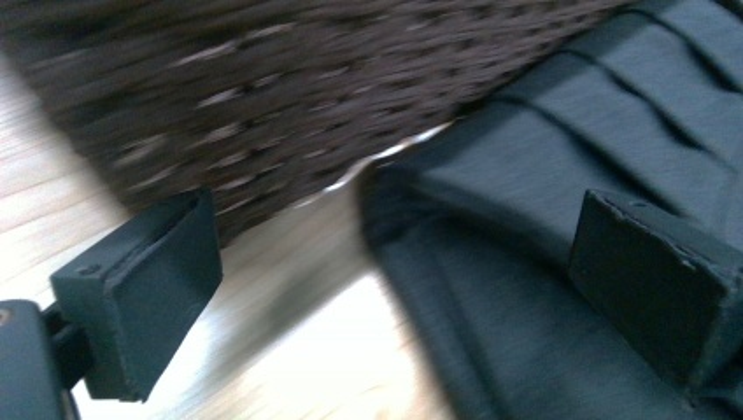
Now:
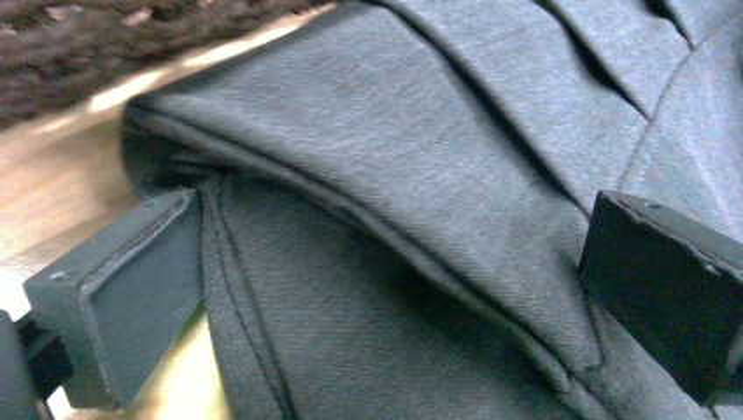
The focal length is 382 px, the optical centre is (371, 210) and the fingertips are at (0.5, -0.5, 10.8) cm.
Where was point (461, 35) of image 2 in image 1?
[579, 118]
